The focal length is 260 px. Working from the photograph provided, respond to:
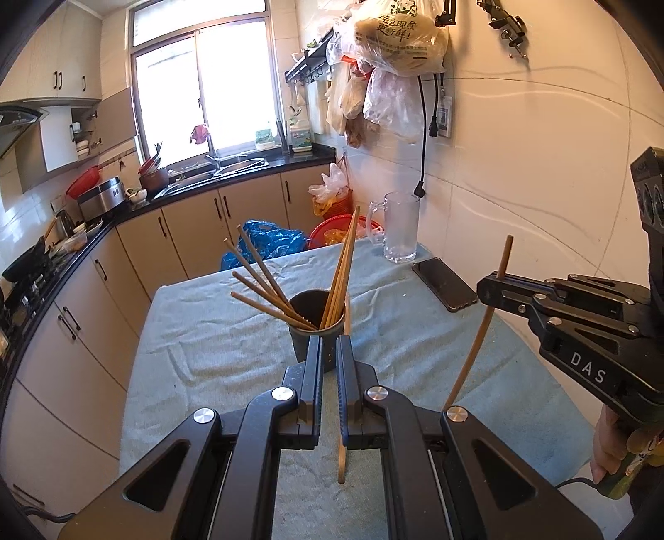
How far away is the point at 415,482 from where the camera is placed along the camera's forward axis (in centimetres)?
4.3

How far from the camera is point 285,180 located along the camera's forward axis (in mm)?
1391

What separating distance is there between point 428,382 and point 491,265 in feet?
1.304

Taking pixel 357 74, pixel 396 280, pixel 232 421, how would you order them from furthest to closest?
pixel 357 74
pixel 396 280
pixel 232 421

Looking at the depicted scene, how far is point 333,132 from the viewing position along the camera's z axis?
1.316 m

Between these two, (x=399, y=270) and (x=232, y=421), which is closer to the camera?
(x=232, y=421)

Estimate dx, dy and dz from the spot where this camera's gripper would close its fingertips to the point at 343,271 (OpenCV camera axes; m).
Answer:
(0.018, -0.041, 0.204)

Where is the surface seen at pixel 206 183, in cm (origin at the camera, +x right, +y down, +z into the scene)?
(-70.7, -52.9, 126.5)

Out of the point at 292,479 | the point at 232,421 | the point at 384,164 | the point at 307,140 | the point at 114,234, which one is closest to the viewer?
the point at 232,421

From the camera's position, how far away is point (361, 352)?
393mm

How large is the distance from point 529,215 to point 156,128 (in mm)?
2258

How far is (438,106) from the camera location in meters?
0.531

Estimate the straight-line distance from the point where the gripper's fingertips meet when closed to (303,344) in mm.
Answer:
211

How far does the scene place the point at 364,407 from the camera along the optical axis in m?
0.079

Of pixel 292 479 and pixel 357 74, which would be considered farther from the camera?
pixel 357 74

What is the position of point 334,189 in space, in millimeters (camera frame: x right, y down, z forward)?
(24, -445, 1247)

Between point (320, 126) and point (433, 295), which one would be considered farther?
point (320, 126)

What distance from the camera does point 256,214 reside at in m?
1.438

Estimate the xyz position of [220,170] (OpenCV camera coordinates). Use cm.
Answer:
(-72.0, -70.1, 147.4)

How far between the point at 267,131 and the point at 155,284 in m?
1.373

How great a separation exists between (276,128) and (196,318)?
5.670 ft

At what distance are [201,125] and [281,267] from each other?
4.626 feet

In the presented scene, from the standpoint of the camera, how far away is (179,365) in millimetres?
377

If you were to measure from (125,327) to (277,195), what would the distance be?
1.189 meters

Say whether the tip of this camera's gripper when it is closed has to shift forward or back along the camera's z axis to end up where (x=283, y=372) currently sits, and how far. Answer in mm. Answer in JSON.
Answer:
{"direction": "forward", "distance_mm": 238}

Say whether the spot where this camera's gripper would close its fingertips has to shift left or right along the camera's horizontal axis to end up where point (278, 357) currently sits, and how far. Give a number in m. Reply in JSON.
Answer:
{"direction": "left", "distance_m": 0.083}

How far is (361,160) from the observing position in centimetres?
110.2
